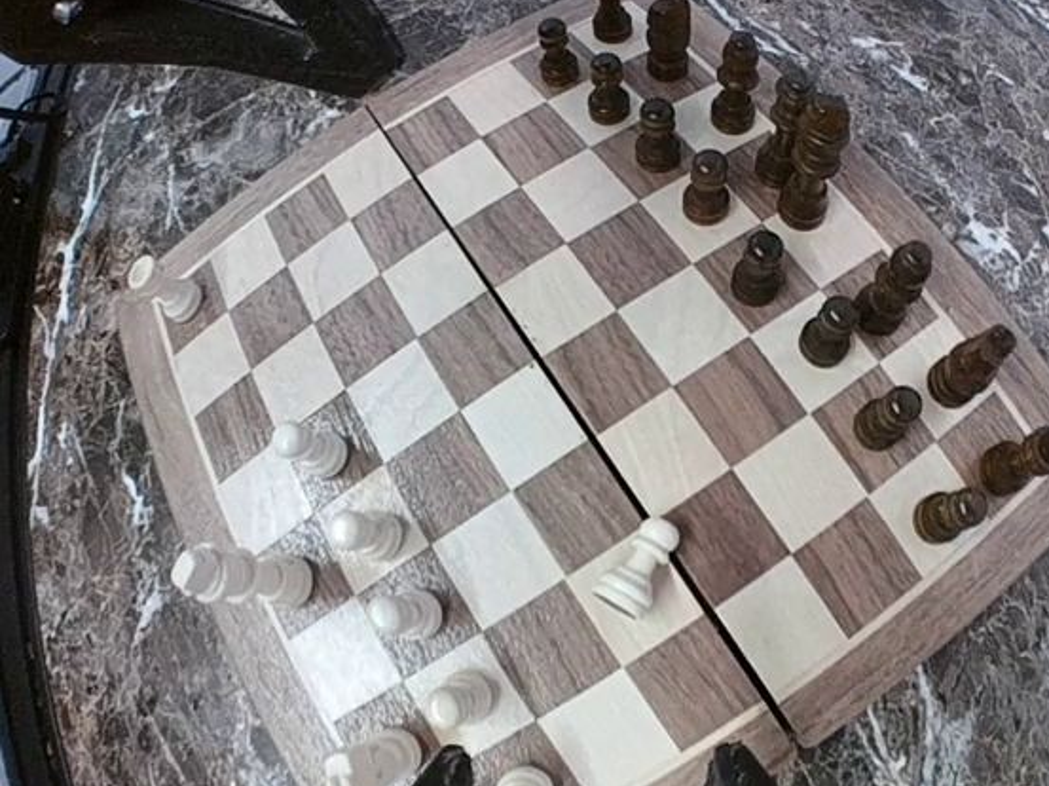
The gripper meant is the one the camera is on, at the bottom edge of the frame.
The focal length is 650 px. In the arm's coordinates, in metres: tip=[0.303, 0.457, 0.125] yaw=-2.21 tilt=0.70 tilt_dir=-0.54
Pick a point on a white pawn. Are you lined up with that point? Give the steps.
White pawn: pixel (626, 587)
Where the gripper would land, going straight down: (616, 702)
Error right in the image ~ 0.003 m
Error up in the image ~ 0.032 m
Image right, in the arm's axes = (cos(yaw), sin(yaw)) = (cos(-2.21), sin(-2.21)) = (-0.597, -0.803)
Image up, in the arm's axes = (-sin(yaw), cos(yaw)) = (0.803, -0.597)
Move = error right * image right + error up * image up = 0.003 * (-0.597, -0.803) + 0.032 * (0.803, -0.597) = (0.024, -0.022) m
Target = tip + move = (0.303, 0.457) + (0.024, -0.022) = (0.327, 0.435) m
Distance to move = sqrt(0.024**2 + (-0.022)**2) = 0.033 m
Lined up (within 0.02 m)? 0.033 >= 0.02, so no
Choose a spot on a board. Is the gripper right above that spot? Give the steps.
Board: pixel (458, 287)
Where the gripper would land, going straight down: (616, 702)
Error right in the image ~ -0.051 m
Error up in the image ~ 0.131 m
Image right, in the arm's axes = (cos(yaw), sin(yaw)) = (cos(-2.21), sin(-2.21)) = (-0.597, -0.803)
Image up, in the arm's axes = (-sin(yaw), cos(yaw)) = (0.803, -0.597)
Move = error right * image right + error up * image up = -0.051 * (-0.597, -0.803) + 0.131 * (0.803, -0.597) = (0.136, -0.037) m
Target = tip + move = (0.303, 0.457) + (0.136, -0.037) = (0.439, 0.420) m
Distance to move = sqrt(0.136**2 + (-0.037)**2) = 0.141 m
Lined up (within 0.02 m)? 0.141 >= 0.02, so no
